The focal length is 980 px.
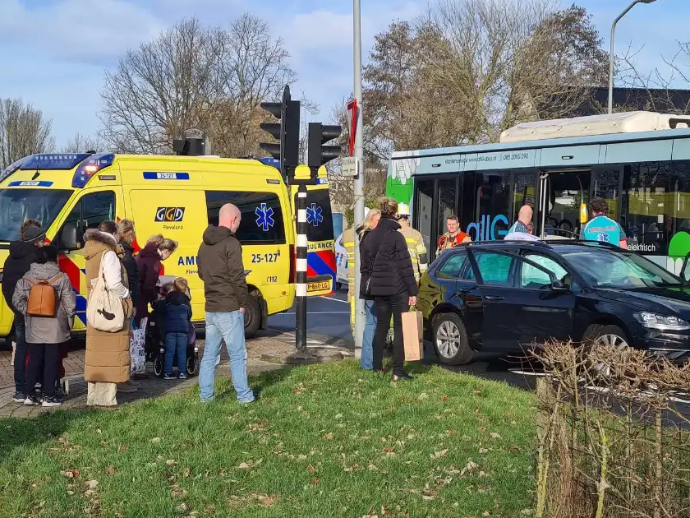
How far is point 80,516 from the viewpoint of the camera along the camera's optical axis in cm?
546

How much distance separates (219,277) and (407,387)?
2.10 m

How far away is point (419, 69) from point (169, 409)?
34.0 metres

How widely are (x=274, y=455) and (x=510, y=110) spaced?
102 ft

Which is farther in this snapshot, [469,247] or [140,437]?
[469,247]

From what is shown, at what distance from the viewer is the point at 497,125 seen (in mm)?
36847

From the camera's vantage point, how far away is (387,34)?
57.5 m

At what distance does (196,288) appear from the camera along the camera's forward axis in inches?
544

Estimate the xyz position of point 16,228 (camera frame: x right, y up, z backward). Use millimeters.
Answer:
(-4372, 411, -12820)

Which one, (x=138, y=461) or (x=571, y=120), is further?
(x=571, y=120)

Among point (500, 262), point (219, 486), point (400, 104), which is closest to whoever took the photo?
point (219, 486)

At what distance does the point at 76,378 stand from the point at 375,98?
48970 millimetres

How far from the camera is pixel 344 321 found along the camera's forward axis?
17598 millimetres

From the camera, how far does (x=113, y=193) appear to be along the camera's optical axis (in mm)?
13130

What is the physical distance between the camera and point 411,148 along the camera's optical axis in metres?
40.3

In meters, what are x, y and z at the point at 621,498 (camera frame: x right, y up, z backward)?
(1.20, -1.04, -4.29)

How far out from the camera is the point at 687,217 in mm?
13545

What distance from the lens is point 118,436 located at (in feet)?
23.9

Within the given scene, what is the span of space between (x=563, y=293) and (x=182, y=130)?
41411mm

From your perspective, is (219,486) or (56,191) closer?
(219,486)

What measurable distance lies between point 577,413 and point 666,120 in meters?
11.2

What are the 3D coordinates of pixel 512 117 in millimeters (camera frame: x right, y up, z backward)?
(6127, 5174, -36180)

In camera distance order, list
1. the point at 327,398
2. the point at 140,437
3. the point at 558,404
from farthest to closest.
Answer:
the point at 327,398, the point at 140,437, the point at 558,404
